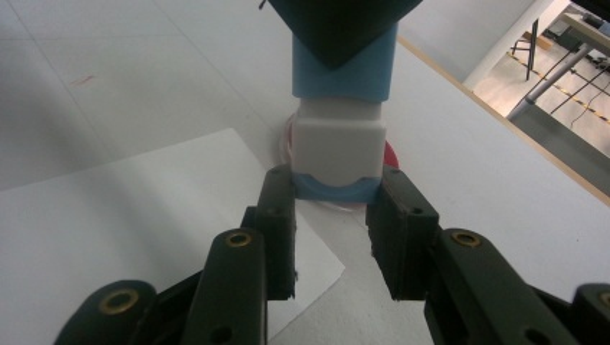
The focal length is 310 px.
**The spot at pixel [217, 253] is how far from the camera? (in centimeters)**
6.3

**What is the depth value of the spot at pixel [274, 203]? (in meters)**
0.076

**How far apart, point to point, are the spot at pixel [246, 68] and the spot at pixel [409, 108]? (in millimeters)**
158

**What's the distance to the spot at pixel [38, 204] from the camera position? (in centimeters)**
12.0

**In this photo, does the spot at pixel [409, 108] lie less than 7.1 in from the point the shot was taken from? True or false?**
False.

